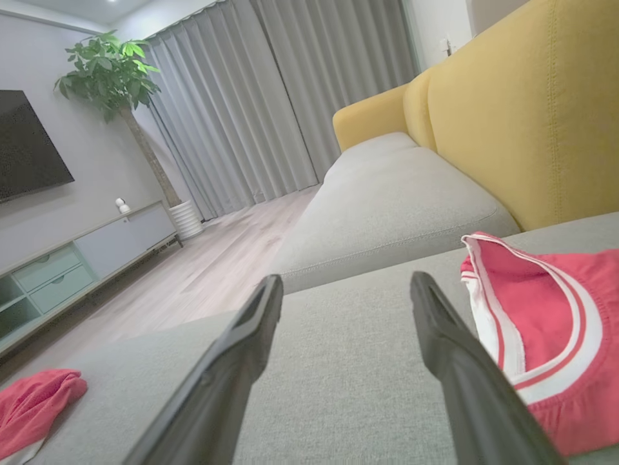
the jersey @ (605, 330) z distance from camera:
18.1 centimeters
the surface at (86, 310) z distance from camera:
244.0 centimeters
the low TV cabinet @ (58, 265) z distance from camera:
217.2 centimeters
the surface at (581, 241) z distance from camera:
33.8 centimeters
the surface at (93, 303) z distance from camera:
253.6 centimeters
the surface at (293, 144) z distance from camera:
393.3 centimeters
